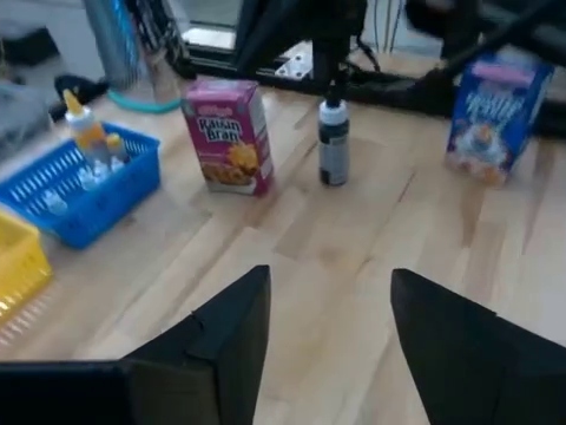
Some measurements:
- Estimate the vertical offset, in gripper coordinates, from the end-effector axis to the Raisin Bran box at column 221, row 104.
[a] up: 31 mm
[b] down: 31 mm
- a
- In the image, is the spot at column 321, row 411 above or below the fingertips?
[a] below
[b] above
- a
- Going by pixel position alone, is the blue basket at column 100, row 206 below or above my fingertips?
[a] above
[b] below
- a
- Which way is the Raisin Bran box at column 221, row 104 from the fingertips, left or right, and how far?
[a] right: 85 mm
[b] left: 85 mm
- b
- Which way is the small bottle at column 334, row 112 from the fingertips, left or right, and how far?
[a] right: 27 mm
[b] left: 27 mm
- a
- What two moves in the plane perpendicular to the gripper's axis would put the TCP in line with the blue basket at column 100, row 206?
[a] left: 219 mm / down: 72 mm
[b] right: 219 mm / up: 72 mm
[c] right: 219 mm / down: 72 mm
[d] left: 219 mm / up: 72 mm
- a
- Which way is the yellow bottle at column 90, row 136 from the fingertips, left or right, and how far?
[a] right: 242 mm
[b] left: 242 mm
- b
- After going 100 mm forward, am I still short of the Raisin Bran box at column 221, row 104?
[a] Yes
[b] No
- a
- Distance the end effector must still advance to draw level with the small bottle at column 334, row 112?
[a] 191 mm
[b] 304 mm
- b
